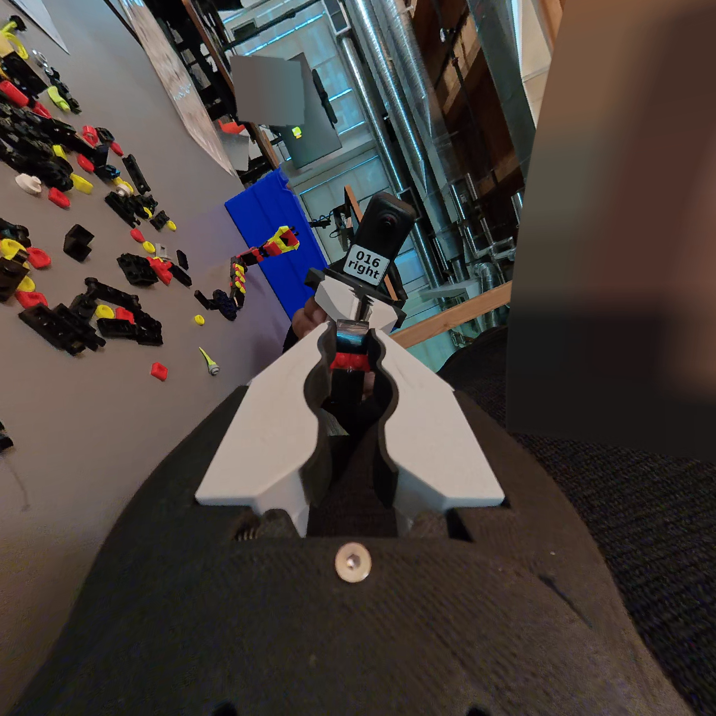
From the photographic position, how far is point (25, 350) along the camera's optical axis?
0.360 feet

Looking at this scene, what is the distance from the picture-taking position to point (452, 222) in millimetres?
4911

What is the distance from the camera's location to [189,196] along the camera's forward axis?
13.34 inches

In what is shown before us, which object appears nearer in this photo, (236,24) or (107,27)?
(107,27)

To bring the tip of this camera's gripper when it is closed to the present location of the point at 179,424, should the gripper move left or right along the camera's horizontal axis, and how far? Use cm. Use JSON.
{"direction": "left", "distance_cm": 10.0}

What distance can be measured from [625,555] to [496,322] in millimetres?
4362

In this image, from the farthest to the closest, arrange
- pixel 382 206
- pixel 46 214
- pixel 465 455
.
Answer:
1. pixel 382 206
2. pixel 46 214
3. pixel 465 455

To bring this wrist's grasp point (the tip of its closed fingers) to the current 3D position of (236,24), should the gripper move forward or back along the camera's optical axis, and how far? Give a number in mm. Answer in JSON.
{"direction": "forward", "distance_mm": 4069}

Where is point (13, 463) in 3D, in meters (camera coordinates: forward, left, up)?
(0.093, 0.107, -0.033)

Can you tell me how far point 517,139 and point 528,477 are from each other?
3.282 m

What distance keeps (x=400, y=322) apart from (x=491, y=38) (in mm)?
3288

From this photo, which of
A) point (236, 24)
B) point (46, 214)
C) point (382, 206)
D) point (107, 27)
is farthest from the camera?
point (236, 24)

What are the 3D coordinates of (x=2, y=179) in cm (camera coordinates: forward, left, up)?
(13.1, 15.5, 7.7)

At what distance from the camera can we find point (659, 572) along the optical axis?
0.460 feet

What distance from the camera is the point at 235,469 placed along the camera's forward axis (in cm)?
6.9

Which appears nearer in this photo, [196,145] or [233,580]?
[233,580]

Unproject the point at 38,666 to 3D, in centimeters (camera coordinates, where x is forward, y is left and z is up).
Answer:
(8.0, 8.5, -8.2)

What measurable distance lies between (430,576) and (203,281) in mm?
296

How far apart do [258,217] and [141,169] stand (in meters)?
0.225

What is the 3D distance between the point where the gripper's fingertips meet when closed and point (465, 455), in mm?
92

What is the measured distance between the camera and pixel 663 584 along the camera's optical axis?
137 mm

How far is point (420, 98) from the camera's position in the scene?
4.214 meters

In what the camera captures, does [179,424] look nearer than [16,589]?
No

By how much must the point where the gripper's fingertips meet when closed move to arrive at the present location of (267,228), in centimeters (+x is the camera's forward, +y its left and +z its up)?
(32.6, 14.4, 19.3)

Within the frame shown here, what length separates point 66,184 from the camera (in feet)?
0.511

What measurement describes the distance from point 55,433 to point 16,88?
7.43 inches

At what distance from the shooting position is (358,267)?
30.2cm
